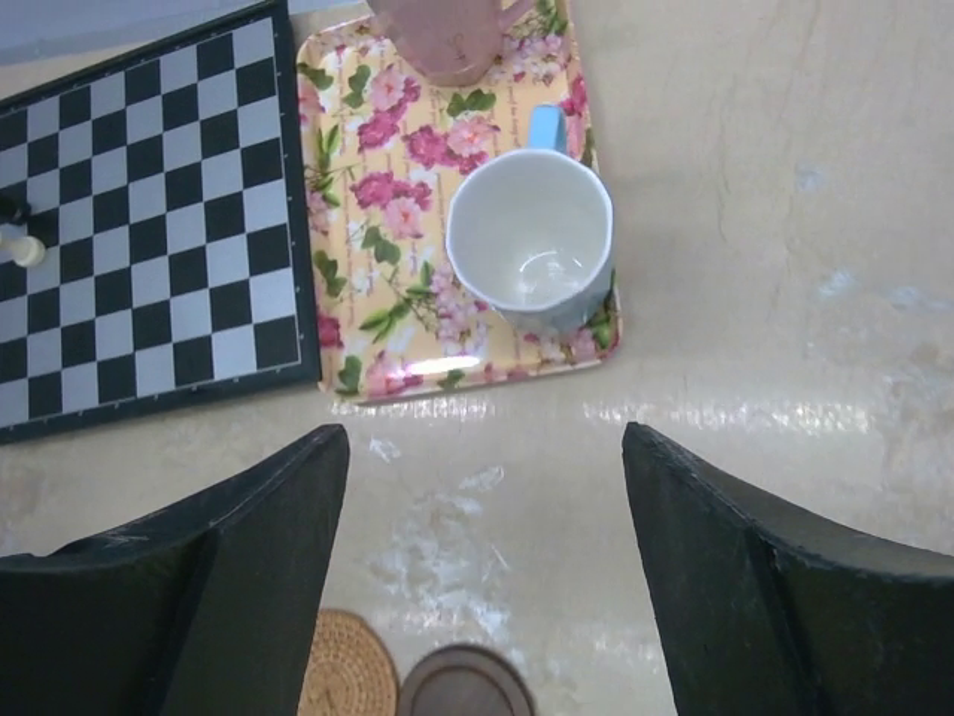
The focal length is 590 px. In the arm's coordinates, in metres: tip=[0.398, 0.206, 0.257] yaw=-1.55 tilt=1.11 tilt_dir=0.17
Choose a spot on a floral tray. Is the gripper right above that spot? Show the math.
Floral tray: at (392, 142)
Spot straight below the gripper: (589, 472)
Gap right in the image ~ -0.135 m
Gap up in the image ~ 0.242 m
Image right, in the arm's axes = (cos(yaw), sin(yaw)) = (cos(-1.55), sin(-1.55)) = (0.021, -1.000)
Image up, in the arm's axes = (-sin(yaw), cos(yaw)) = (1.000, 0.021)
Move = gap right * image right + gap up * image up = -0.135 * (0.021, -1.000) + 0.242 * (1.000, 0.021) = (0.239, 0.140) m
New position = tip + move = (0.398, 0.206) + (0.239, 0.140) = (0.637, 0.346) m
Distance to move = sqrt(0.239**2 + 0.140**2) = 0.277 m
Lined up (within 0.02 m)? 0.277 >= 0.02, so no
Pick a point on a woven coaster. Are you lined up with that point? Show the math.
Woven coaster: at (352, 674)
Spot straight below the gripper: (589, 472)
Gap right in the image ~ -0.160 m
Gap up in the image ~ -0.132 m
Image right, in the arm's axes = (cos(yaw), sin(yaw)) = (cos(-1.55), sin(-1.55)) = (0.021, -1.000)
Image up, in the arm's axes = (-sin(yaw), cos(yaw)) = (1.000, 0.021)
Move = gap right * image right + gap up * image up = -0.160 * (0.021, -1.000) + (-0.132) * (1.000, 0.021) = (-0.135, 0.157) m
New position = tip + move = (0.398, 0.206) + (-0.135, 0.157) = (0.263, 0.363) m
Distance to move = sqrt((-0.135)**2 + 0.157**2) = 0.207 m
Lined up (within 0.02 m)? 0.207 >= 0.02, so no
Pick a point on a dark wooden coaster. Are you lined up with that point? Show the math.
Dark wooden coaster: at (462, 679)
Spot straight below the gripper: (589, 472)
Gap right in the image ~ -0.083 m
Gap up in the image ~ -0.128 m
Image right, in the arm's axes = (cos(yaw), sin(yaw)) = (cos(-1.55), sin(-1.55)) = (0.021, -1.000)
Image up, in the arm's axes = (-sin(yaw), cos(yaw)) = (1.000, 0.021)
Move = gap right * image right + gap up * image up = -0.083 * (0.021, -1.000) + (-0.128) * (1.000, 0.021) = (-0.130, 0.080) m
New position = tip + move = (0.398, 0.206) + (-0.130, 0.080) = (0.268, 0.286) m
Distance to move = sqrt((-0.130)**2 + 0.080**2) = 0.153 m
Lined up (within 0.02 m)? 0.153 >= 0.02, so no
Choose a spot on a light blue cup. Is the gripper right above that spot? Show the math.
Light blue cup: at (531, 215)
Spot straight below the gripper: (589, 472)
Gap right in the image ~ -0.020 m
Gap up in the image ~ 0.141 m
Image right, in the arm's axes = (cos(yaw), sin(yaw)) = (cos(-1.55), sin(-1.55)) = (0.021, -1.000)
Image up, in the arm's axes = (-sin(yaw), cos(yaw)) = (1.000, 0.021)
Move = gap right * image right + gap up * image up = -0.020 * (0.021, -1.000) + 0.141 * (1.000, 0.021) = (0.141, 0.023) m
New position = tip + move = (0.398, 0.206) + (0.141, 0.023) = (0.539, 0.229) m
Distance to move = sqrt(0.141**2 + 0.023**2) = 0.143 m
Lined up (within 0.02 m)? 0.143 >= 0.02, so no
